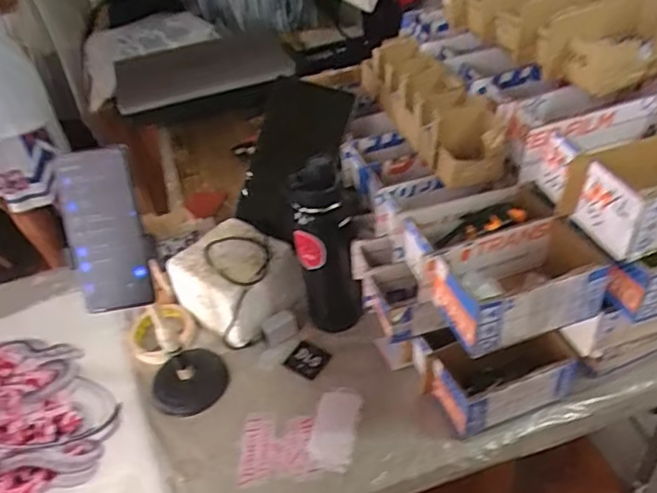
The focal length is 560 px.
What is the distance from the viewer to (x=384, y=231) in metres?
0.75

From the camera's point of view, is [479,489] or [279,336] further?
[479,489]

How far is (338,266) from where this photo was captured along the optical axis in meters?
0.85

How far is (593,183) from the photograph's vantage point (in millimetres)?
575

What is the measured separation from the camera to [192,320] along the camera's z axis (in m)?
0.90

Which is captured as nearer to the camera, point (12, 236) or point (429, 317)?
point (429, 317)

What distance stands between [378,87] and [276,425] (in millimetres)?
507

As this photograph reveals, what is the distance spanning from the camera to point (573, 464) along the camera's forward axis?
129.8 centimetres

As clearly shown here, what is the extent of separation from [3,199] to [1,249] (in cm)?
79.2

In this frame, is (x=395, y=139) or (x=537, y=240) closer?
(x=537, y=240)

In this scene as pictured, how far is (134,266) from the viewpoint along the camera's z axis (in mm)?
587

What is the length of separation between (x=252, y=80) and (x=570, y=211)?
1.03 metres

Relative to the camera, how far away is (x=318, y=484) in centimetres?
66.6

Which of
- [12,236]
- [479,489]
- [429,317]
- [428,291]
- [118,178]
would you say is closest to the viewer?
[118,178]

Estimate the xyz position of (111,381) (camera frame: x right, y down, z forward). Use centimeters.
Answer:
(-31.9, 19.8, 82.7)

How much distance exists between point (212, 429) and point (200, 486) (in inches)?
2.90

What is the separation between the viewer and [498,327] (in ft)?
1.86

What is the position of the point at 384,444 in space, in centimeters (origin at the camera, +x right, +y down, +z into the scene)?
(7.0, 24.5, 69.8)

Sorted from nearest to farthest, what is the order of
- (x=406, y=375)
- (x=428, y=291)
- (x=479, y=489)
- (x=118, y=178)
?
(x=118, y=178), (x=428, y=291), (x=406, y=375), (x=479, y=489)

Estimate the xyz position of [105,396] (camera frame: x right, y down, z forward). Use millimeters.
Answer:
(-320, 215, 809)

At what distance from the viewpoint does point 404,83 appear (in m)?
0.77

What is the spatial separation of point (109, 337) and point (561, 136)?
28.02 inches

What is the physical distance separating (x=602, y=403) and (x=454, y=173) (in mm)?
352
